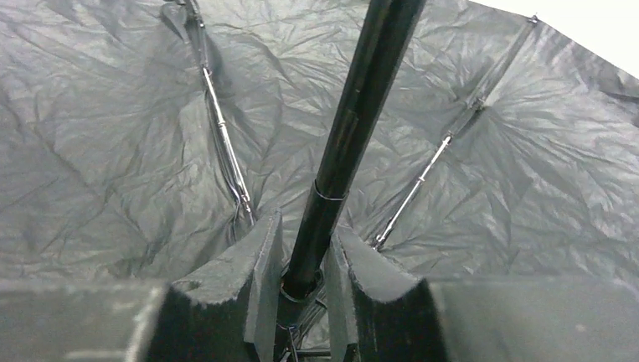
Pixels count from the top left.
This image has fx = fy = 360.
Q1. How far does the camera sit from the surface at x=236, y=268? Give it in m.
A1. Maybe 0.087 m.

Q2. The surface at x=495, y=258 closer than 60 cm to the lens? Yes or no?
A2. yes

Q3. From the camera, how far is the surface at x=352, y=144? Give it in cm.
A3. It's about 8.6 cm away.

